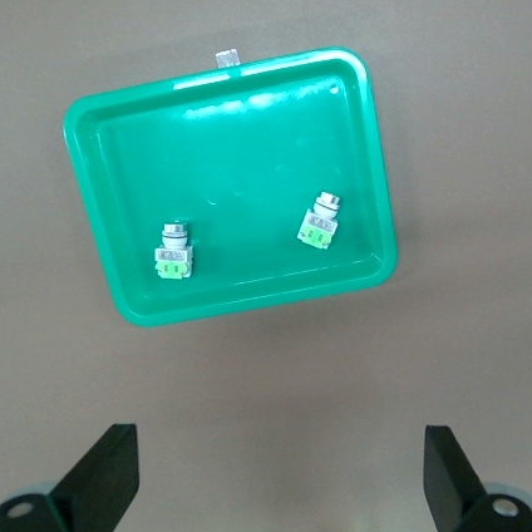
how wide would u say the green tray is 330 millimetres.
Depth reading at the green tray? 551 millimetres.
